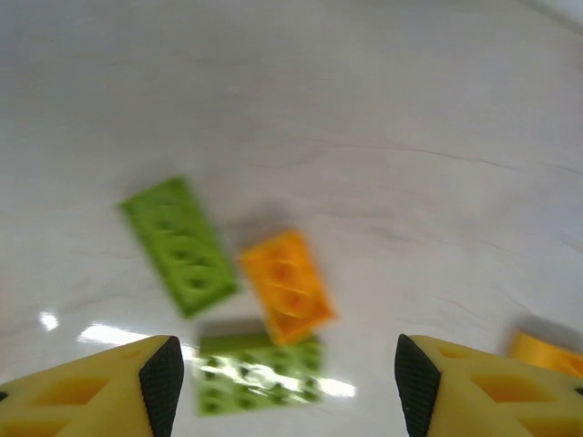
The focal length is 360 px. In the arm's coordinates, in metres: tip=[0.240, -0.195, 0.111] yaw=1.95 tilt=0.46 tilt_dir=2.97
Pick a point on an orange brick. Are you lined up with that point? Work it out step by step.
Orange brick: at (287, 285)
Spot straight below the gripper: (243, 281)
Gap right in the image: about 0.019 m
Gap up in the image: about -0.001 m
Image right, in the arm's axes = (cos(yaw), sin(yaw)) = (cos(1.95), sin(1.95)) = (-0.370, 0.929)
Image up, in the arm's axes = (-sin(yaw), cos(yaw)) = (-0.929, -0.370)
Move = gap right * image right + gap up * image up = 0.019 * (-0.370, 0.929) + (-0.001) * (-0.929, -0.370) = (-0.006, 0.018) m
Target = tip + move = (0.240, -0.195) + (-0.006, 0.018) = (0.234, -0.177) m
Distance to move = sqrt((-0.006)^2 + 0.018^2) = 0.019 m
Lined up (within 0.02 m)? 0.019 < 0.02, so yes
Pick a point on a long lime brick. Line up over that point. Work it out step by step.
Long lime brick: at (180, 244)
Spot straight below the gripper: (243, 281)
Gap right in the image: about -0.029 m
Gap up in the image: about 0.019 m
Image right, in the arm's axes = (cos(yaw), sin(yaw)) = (cos(1.95), sin(1.95)) = (-0.370, 0.929)
Image up, in the arm's axes = (-sin(yaw), cos(yaw)) = (-0.929, -0.370)
Move = gap right * image right + gap up * image up = -0.029 * (-0.370, 0.929) + 0.019 * (-0.929, -0.370) = (-0.007, -0.034) m
Target = tip + move = (0.240, -0.195) + (-0.007, -0.034) = (0.233, -0.229) m
Distance to move = sqrt((-0.007)^2 + (-0.034)^2) = 0.035 m
Lined up to begin with (within 0.02 m)? 0.035 >= 0.02, so no
